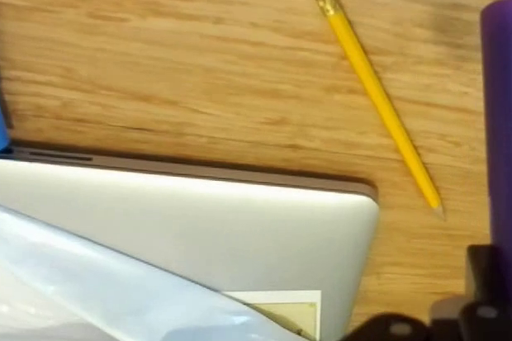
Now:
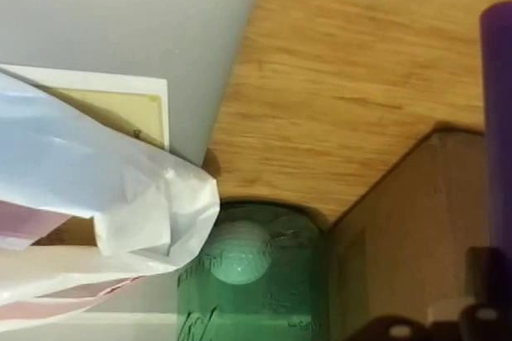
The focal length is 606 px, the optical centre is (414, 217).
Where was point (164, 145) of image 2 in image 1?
[316, 340]
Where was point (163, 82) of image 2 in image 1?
[318, 293]
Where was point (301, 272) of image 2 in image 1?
out of view
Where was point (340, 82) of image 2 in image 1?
[433, 280]
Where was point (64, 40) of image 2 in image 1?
[264, 272]
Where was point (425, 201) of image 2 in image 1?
out of view
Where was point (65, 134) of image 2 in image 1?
[259, 332]
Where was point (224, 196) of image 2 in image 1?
out of view
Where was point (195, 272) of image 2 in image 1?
out of view
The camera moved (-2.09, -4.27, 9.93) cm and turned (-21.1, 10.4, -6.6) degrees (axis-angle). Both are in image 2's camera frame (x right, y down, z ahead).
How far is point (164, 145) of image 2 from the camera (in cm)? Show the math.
Match in image 1: (316, 340)
Lens distortion: small
With the camera's turn undone = (316, 340) rotated by (21.1, -10.4, 6.6) degrees = (197, 95)
Shift in y = 95 - 145 = -50 px
Pixels from centre = 95 - 217 = -122 px
Depth = (focal length * move down - pixels from centre * move ahead) / shift = (606 * (-4.27) - (-122) * 9.93) / (-50) = (-2587.62 - (-1211.46)) / (-50) = -1376.16 / (-50) = 27.5 cm
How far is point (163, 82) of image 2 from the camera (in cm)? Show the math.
Match in image 1: (318, 293)
Lens distortion: small
With the camera's turn undone = (318, 293) rotated by (21.1, -10.4, 6.6) degrees = (200, 45)
Shift in x = 200 - 163 = 37 px
Pixels from centre = 200 - 414 = -214 px
Depth = (focal length * move right - pixels from centre * move ahead) / shift = (606 * (-2.09) - (-214) * 9.93) / 37 = (-1266.54 - (-2125.02)) / 37 = 858.48 / 37 = 23.2 cm
